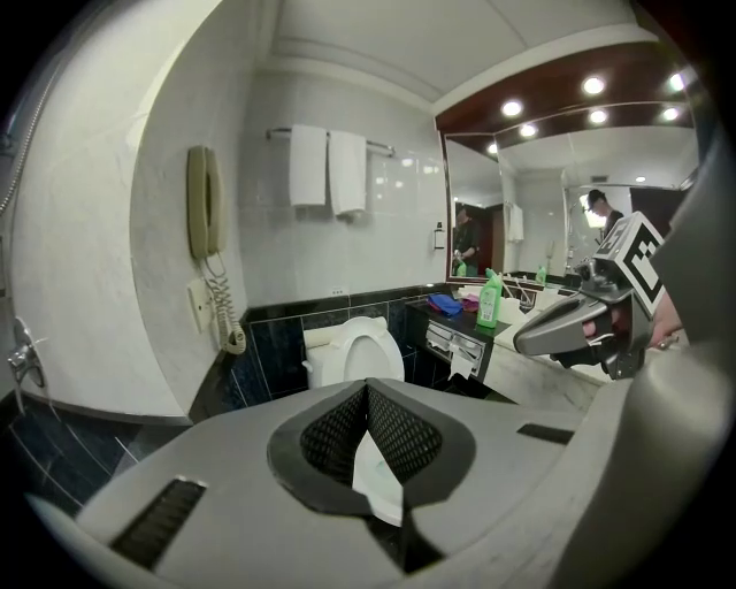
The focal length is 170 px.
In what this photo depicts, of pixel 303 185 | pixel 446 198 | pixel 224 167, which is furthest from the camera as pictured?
pixel 446 198

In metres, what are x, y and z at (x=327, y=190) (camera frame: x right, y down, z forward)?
(-0.166, -0.445, 0.691)

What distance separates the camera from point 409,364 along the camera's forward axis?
113.3cm

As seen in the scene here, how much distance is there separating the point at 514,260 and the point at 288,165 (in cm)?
227.1

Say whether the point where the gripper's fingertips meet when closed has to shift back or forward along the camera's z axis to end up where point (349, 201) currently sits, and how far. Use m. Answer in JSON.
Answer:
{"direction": "forward", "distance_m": 0.530}

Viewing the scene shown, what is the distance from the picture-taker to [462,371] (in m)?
0.651

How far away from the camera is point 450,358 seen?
29.48 inches

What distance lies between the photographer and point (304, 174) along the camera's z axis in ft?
1.838

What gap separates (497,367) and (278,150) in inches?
48.49

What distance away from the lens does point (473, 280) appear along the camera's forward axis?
1.048 m

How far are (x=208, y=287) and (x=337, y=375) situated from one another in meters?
0.487

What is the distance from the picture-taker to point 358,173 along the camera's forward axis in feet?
2.106

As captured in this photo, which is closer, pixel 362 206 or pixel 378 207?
pixel 362 206

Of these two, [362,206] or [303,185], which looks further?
[362,206]

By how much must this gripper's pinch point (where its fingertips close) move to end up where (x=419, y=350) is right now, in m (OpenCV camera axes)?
(0.365, 0.351, 1.032)

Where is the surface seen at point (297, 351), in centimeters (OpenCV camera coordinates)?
(-32.3, 28.4, 77.5)

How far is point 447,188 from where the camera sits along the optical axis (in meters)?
0.984

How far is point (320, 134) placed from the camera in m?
0.548

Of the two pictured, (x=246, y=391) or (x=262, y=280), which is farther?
(x=262, y=280)

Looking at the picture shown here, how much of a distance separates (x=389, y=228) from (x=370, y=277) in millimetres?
274

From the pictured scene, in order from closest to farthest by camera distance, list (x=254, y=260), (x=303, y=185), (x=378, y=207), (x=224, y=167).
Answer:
(x=224, y=167) < (x=303, y=185) < (x=254, y=260) < (x=378, y=207)

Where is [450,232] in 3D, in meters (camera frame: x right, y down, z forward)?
(0.561, -0.390, 1.051)

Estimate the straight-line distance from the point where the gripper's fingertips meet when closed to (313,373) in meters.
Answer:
0.675

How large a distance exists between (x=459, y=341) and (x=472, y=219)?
96.6cm

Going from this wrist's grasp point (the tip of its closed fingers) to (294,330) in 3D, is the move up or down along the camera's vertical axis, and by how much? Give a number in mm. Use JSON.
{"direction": "down", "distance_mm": 124}

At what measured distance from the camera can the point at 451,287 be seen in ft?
3.675

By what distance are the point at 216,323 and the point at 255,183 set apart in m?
0.576
